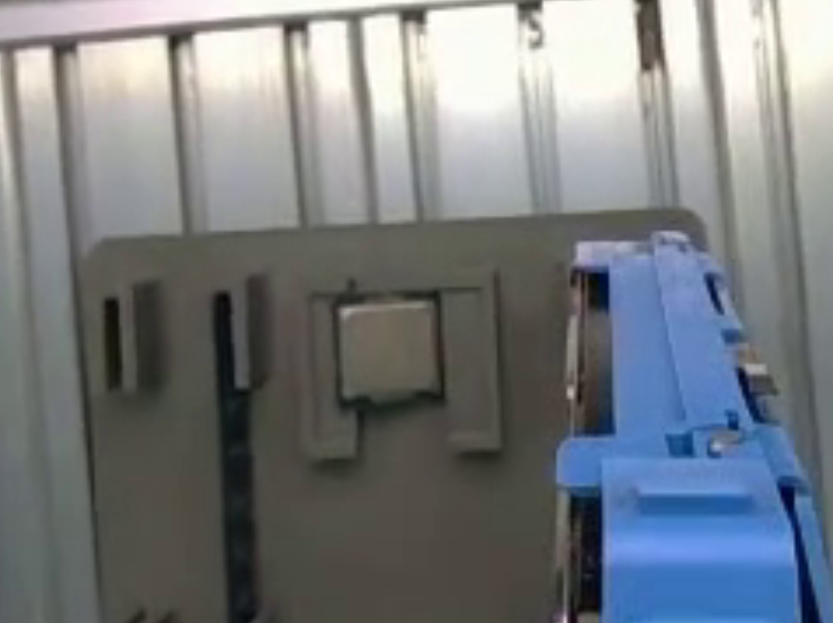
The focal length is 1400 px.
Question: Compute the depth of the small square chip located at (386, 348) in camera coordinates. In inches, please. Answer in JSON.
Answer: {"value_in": 17.9}

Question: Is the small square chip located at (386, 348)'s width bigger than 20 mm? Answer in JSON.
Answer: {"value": true}

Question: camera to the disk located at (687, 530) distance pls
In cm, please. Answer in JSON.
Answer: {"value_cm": 12.3}

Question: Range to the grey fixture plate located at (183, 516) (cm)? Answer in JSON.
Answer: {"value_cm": 46.1}

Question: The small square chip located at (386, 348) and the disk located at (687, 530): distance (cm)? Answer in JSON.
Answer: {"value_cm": 34.1}

